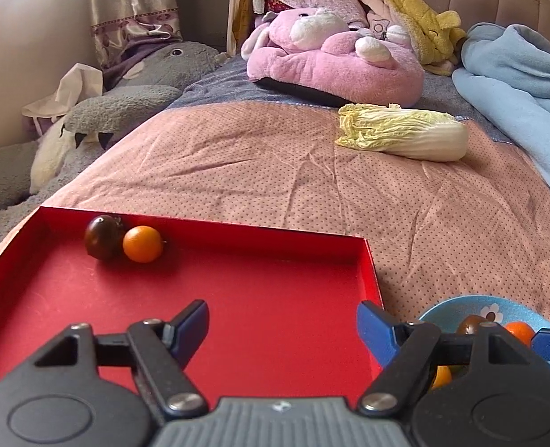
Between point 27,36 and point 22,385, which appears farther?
point 27,36

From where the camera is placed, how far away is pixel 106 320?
232 mm

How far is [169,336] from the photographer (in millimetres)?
103

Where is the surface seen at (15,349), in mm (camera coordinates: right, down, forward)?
(-210, 100, 192)

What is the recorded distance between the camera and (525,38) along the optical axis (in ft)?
1.92

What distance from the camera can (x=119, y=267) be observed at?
275 millimetres

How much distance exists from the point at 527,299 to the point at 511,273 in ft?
0.12

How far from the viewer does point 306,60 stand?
57.4 centimetres

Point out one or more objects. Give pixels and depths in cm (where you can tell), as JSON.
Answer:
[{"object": "pink plush", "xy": [336, 58], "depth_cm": 54.6}, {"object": "napa cabbage", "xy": [403, 134], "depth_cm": 44.8}, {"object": "dark tomato", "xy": [104, 237], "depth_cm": 26.5}, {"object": "red tray", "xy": [233, 273], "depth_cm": 28.5}, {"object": "blue blanket", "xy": [546, 107]}, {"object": "small orange fruit", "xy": [143, 244], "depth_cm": 27.1}]

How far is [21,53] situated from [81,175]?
3.274 feet

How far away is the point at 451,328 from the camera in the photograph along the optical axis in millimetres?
246

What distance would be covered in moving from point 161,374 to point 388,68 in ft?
1.93

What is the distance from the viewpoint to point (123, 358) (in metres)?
0.09

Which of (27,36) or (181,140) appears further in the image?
(27,36)

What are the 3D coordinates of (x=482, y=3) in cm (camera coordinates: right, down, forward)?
(115.7, -124.9, 128.7)

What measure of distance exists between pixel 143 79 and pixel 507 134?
1165 millimetres

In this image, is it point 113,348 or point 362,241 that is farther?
point 362,241

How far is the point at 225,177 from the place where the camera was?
39.9 centimetres
